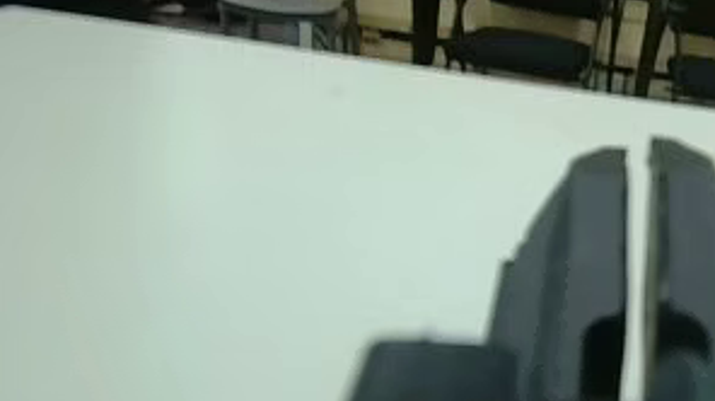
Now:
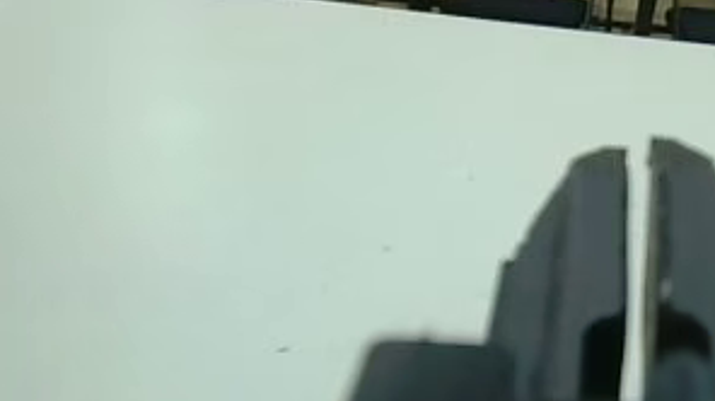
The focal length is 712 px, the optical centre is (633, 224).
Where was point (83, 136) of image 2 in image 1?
[69, 211]
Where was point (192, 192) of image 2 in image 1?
[177, 280]
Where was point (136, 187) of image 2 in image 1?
[119, 273]
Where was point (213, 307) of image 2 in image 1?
out of view
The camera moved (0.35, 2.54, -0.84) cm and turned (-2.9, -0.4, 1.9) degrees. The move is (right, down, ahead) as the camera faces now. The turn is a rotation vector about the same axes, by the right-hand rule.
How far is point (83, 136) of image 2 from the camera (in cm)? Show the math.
Same point in image 1: (69, 211)
Lens distortion: small
With the camera's turn undone = (69, 211) rotated by (2.9, 0.4, -1.9) degrees = (75, 194)
Disparity in y = 194 - 136 = 58 px
Pixels from centre = 194 - 224 = -30 px
Depth = (focal length · move down - pixels from centre · move ahead) / disparity = (712 · 2.54 - (-30) · (-0.84)) / 58 = (1808.48 - 25.2) / 58 = 1783.28 / 58 = 30.7 cm
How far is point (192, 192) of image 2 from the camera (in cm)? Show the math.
Same point in image 1: (177, 280)
Lens distortion: small
With the camera's turn undone = (177, 280) rotated by (2.9, 0.4, -1.9) degrees = (187, 259)
Disparity in y = 259 - 192 = 67 px
Pixels from centre = 259 - 224 = 35 px
Depth = (focal length · move down - pixels from centre · move ahead) / disparity = (712 · 2.54 - 35 · (-0.84)) / 67 = (1808.48 - (-29.4)) / 67 = 1837.88 / 67 = 27.4 cm
